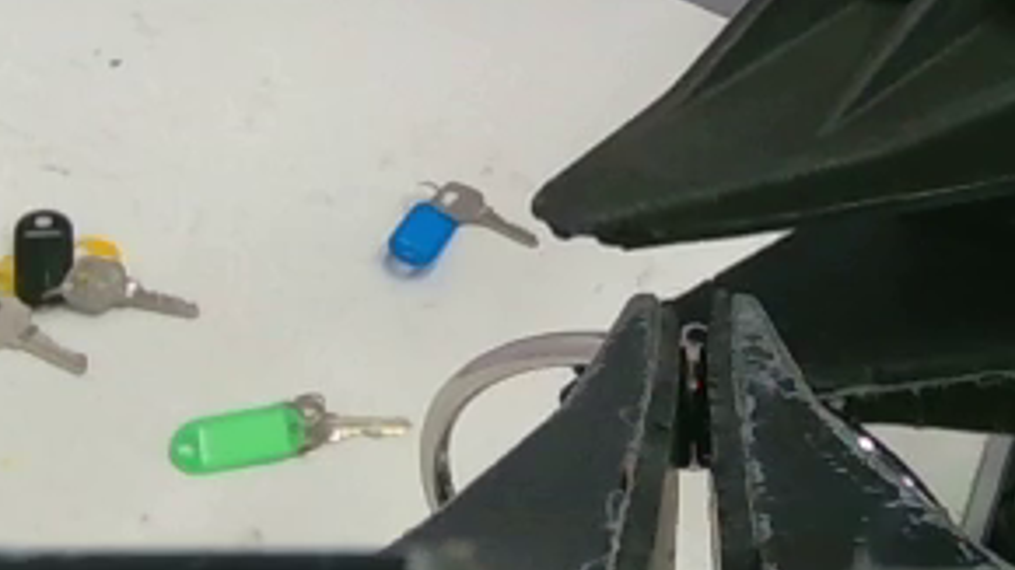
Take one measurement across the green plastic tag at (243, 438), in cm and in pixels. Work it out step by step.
Actual size ≈ 4.9 cm
Edges: (168, 451), (303, 429)
Size in the image = √((303 − 168)² + (451 − 429)²) = 137 px
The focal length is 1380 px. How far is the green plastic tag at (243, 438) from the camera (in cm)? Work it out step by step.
Depth = focal length × actual size ÷ size in the image = 1380 × 4.9 ÷ 137 = 49.4 cm
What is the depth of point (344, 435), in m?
0.53
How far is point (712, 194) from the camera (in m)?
0.17
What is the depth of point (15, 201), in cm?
58.1
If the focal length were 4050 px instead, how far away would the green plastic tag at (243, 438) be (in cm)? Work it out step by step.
Depth = focal length × actual size ÷ size in the image = 4050 × 4.9 ÷ 137 = 144.9 cm
